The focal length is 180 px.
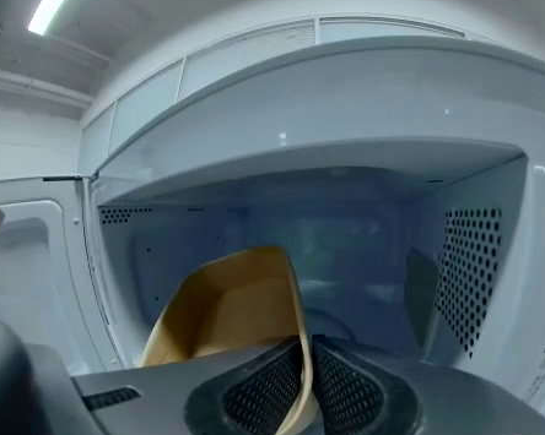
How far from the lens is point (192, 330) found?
0.509 feet

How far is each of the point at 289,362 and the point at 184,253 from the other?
0.23 m

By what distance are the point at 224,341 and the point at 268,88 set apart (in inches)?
7.04

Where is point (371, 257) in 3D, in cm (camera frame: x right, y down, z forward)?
(16.6, 6.6, 27.8)

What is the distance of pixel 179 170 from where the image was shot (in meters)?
0.09

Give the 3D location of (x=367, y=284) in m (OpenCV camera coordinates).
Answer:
(0.163, 0.115, 0.279)

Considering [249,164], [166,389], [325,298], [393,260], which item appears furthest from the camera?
[325,298]

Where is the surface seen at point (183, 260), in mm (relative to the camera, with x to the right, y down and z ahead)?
(-133, 60, 263)

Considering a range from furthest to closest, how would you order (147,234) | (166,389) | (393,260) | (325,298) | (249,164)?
(325,298), (393,260), (147,234), (249,164), (166,389)

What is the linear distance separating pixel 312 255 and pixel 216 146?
0.951 feet

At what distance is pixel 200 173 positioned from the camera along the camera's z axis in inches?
3.56

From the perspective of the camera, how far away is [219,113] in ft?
0.23

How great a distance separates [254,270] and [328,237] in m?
0.17

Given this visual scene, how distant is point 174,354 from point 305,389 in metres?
0.12

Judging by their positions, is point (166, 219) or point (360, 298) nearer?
point (166, 219)

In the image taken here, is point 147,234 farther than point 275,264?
Yes

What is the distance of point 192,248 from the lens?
0.916 feet

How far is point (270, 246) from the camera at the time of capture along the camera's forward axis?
17.7cm

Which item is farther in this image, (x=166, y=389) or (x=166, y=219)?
(x=166, y=219)

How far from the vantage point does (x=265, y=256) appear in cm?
18.1

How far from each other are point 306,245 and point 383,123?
0.994ft

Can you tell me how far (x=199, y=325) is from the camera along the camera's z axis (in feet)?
0.53

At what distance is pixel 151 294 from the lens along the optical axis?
0.682ft
